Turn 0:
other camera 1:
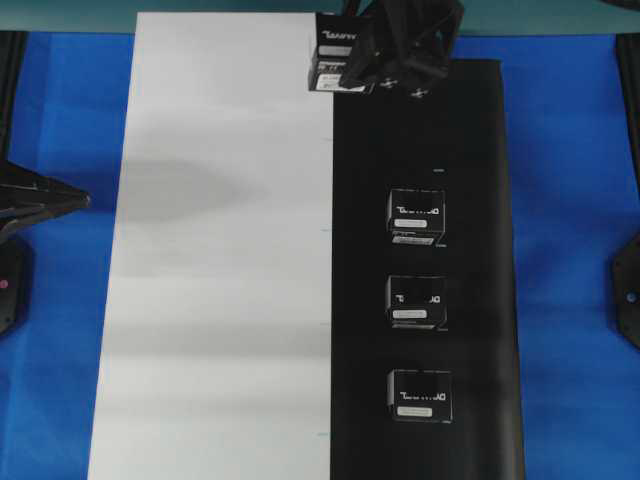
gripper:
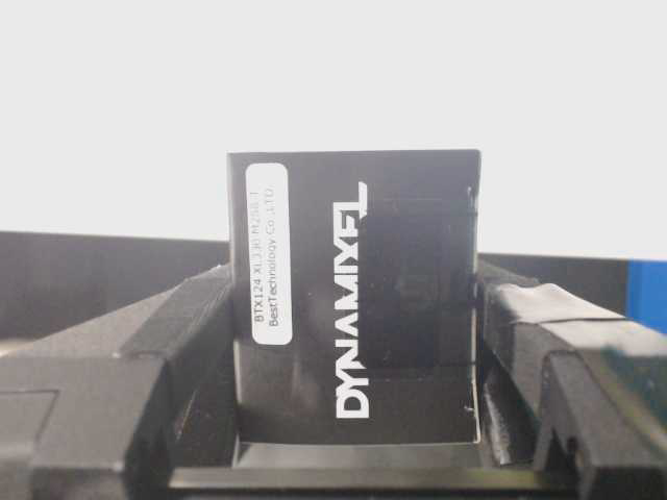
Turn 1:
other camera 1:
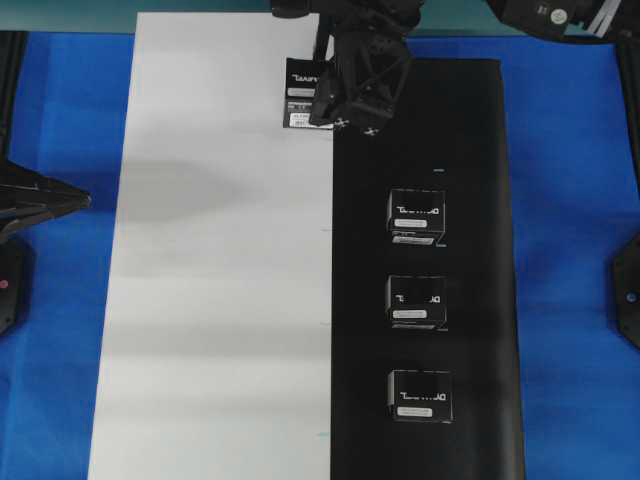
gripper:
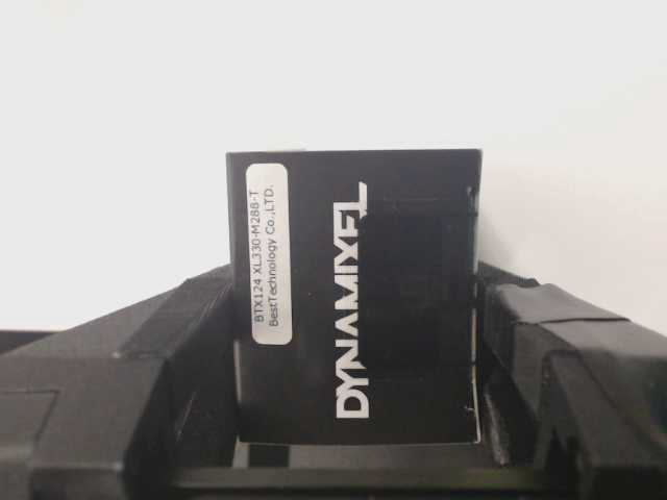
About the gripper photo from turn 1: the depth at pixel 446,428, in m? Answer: 0.139 m
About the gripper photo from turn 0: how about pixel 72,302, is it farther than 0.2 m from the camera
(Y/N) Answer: Y
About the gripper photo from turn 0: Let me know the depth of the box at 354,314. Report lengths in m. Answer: 0.141 m
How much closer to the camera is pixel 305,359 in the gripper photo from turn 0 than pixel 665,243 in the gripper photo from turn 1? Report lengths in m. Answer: 0.040 m
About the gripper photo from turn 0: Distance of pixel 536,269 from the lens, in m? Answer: 0.348 m
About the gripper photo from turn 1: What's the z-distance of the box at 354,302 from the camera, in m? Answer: 0.136 m
